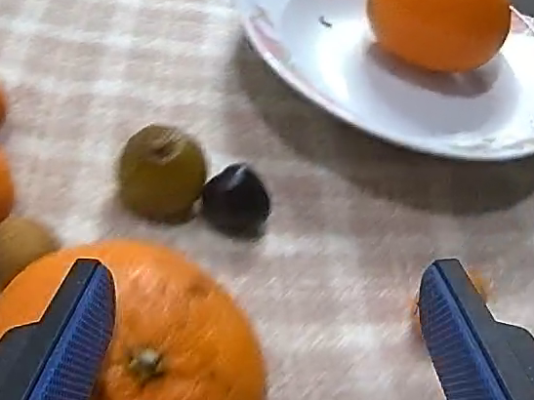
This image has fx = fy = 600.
> How wide is the green fruit at pixel 162,168, for grasping purposes?
31 millimeters.
